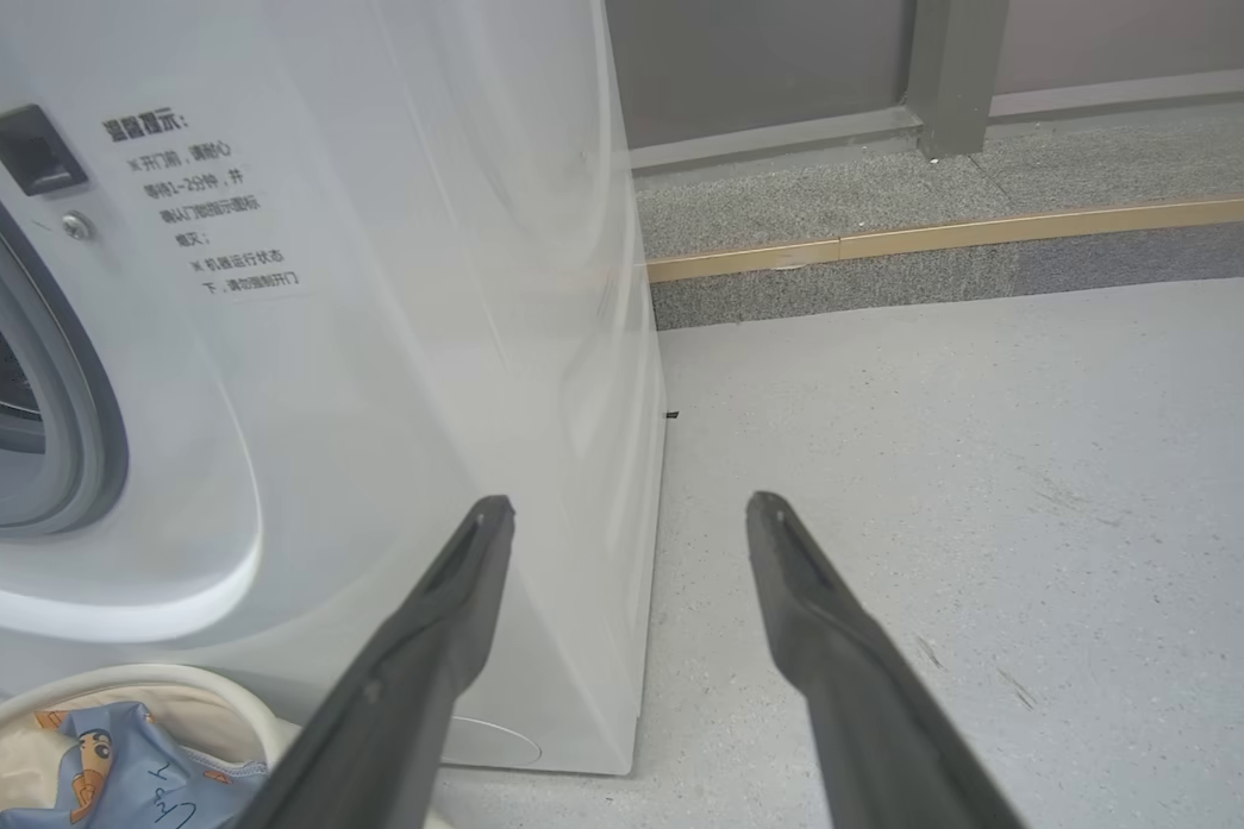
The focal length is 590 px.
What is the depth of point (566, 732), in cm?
38.5
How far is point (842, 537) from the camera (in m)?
0.604
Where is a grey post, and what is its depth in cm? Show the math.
Position in the image: (943, 57)
Edge pixels: (910, 70), (993, 81)
Size in pixels = sqrt((993 - 910)^2 + (81 - 70)^2) = 84 px
True size ≈ 13.0 cm
Depth = focal length * true size / size in pixels = 590 * 13.0 / 84 = 91.3 cm
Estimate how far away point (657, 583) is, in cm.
59.9
